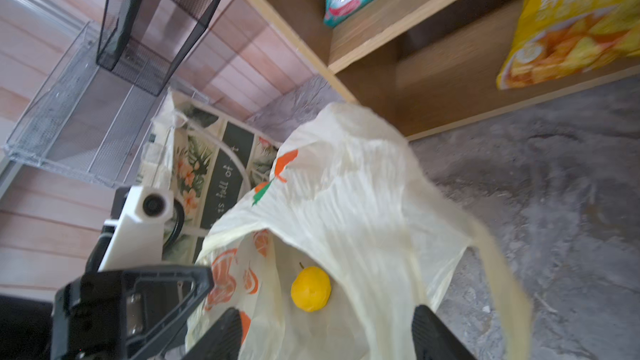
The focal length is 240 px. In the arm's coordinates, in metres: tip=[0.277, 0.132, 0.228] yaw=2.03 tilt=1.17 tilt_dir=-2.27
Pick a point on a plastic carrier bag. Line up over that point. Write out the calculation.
Plastic carrier bag: pixel (338, 174)
Going straight down, the gripper lands at: (471, 327)
Error right in the picture ≈ -0.010 m
Error up in the picture ≈ 0.081 m
Picture right, in the arm's axes = (cos(yaw), sin(yaw)) = (cos(2.03), sin(2.03)) = (-0.443, 0.896)
Picture up, in the arm's axes = (-sin(yaw), cos(yaw)) = (-0.896, -0.443)
Move = error right × picture right + error up × picture up = -0.010 × (-0.443, 0.896) + 0.081 × (-0.896, -0.443) = (-0.068, -0.045) m
Target = tip + move = (0.277, 0.132) + (-0.068, -0.045) = (0.209, 0.087) m
Length of the move = √((-0.068)² + (-0.045)²) = 0.082 m
Lined up before the move (within 0.02 m)? 0.082 ≥ 0.02, so no
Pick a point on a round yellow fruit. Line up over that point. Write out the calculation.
Round yellow fruit: pixel (311, 288)
Going straight down, the gripper lands at: (471, 327)
Error right in the picture ≈ -0.177 m
Error up in the picture ≈ 0.046 m
Picture right, in the arm's axes = (cos(yaw), sin(yaw)) = (cos(2.03), sin(2.03)) = (-0.443, 0.896)
Picture up, in the arm's axes = (-sin(yaw), cos(yaw)) = (-0.896, -0.443)
Move = error right × picture right + error up × picture up = -0.177 × (-0.443, 0.896) + 0.046 × (-0.896, -0.443) = (0.037, -0.179) m
Target = tip + move = (0.277, 0.132) + (0.037, -0.179) = (0.314, -0.047) m
Length of the move = √(0.037² + (-0.179)²) = 0.183 m
Lined up before the move (within 0.02 m)? 0.183 ≥ 0.02, so no
